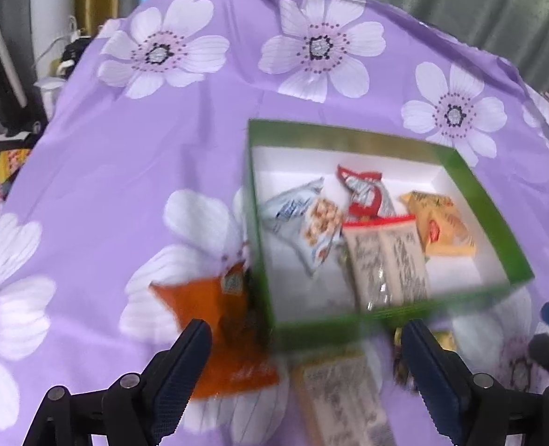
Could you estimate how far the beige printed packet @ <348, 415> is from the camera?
16.2 centimetres
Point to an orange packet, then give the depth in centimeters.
<212, 313>, 16.7 centimetres
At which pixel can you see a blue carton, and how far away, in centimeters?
no blue carton in this image
